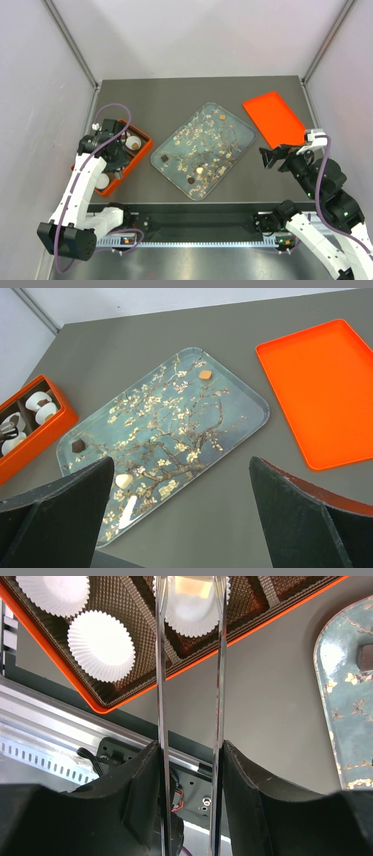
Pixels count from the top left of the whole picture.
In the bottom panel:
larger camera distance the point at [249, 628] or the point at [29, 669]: The point at [29, 669].
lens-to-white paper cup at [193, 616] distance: 23 cm.
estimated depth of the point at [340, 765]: 31 cm.
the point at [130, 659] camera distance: 25 cm.
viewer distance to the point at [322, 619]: 24 cm.
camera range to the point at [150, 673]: 26 cm.
